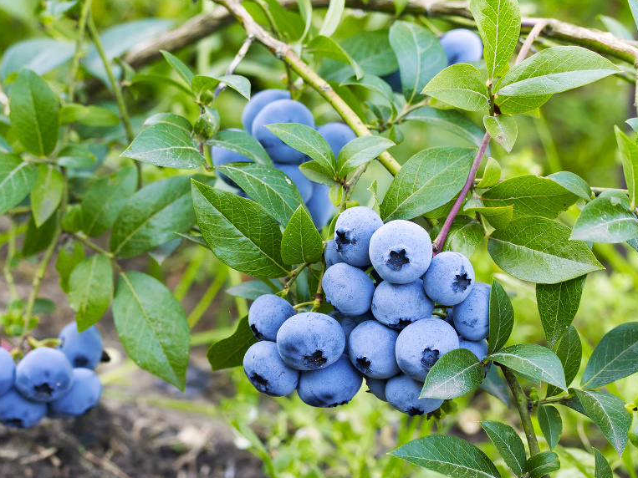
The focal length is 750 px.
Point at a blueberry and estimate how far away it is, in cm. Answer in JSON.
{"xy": [400, 251], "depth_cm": 17.5}
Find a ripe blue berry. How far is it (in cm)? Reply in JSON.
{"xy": [424, 346], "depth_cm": 17.7}
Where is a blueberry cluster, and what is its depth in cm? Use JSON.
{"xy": [370, 318], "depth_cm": 19.3}
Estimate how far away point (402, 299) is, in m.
0.181
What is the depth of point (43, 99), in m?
0.261
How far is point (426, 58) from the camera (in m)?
0.265
